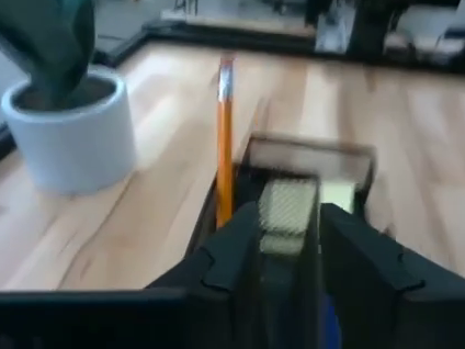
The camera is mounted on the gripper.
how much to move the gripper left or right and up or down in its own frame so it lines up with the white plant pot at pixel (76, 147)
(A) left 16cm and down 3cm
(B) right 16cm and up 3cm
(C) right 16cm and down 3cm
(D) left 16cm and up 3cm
A
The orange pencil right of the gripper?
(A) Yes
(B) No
B
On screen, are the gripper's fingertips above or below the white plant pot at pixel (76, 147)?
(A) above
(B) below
B
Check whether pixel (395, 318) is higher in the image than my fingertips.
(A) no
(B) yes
A
